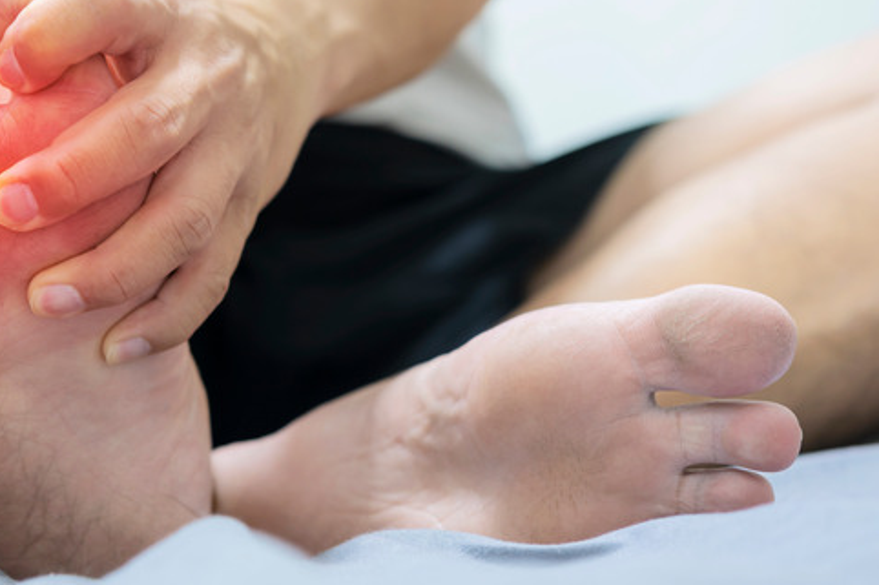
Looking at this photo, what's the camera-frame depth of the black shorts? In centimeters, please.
76.5
